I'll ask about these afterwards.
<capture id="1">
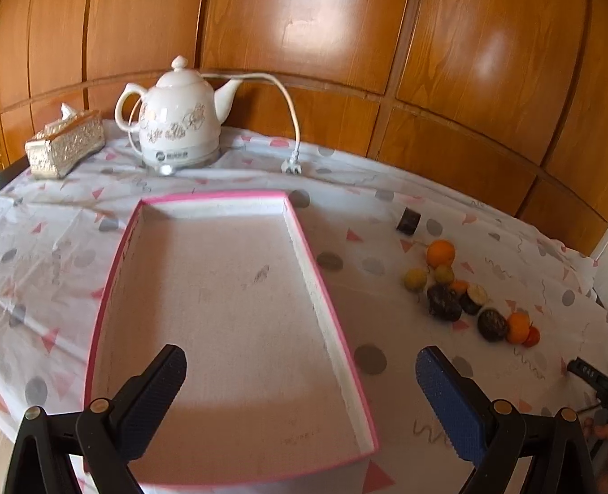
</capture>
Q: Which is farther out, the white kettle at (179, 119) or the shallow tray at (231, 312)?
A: white kettle
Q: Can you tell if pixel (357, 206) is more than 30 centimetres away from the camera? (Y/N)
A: Y
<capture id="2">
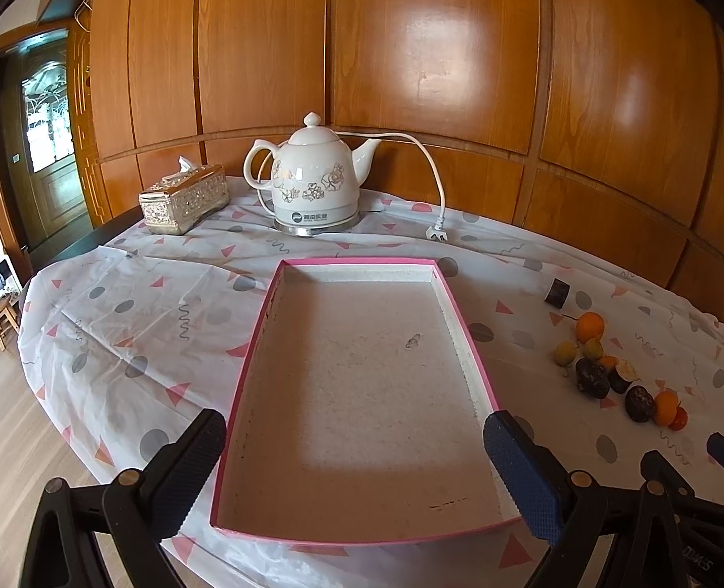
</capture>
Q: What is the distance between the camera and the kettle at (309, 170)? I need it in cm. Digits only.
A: 43
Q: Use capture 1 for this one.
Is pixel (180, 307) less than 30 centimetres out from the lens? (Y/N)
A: Y
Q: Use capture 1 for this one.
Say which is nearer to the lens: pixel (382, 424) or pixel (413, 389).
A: pixel (382, 424)
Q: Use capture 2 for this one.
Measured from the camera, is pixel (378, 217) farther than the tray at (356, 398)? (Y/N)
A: Y
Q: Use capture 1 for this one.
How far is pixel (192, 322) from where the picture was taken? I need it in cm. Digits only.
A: 21
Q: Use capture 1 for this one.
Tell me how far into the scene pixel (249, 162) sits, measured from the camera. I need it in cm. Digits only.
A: 46
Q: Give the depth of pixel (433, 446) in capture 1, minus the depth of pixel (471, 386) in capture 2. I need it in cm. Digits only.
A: -8
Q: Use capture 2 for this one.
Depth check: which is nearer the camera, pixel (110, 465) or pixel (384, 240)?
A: pixel (110, 465)
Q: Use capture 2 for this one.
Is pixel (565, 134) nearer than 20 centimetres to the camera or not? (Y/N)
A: N
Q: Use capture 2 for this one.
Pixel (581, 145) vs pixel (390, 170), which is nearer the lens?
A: pixel (581, 145)
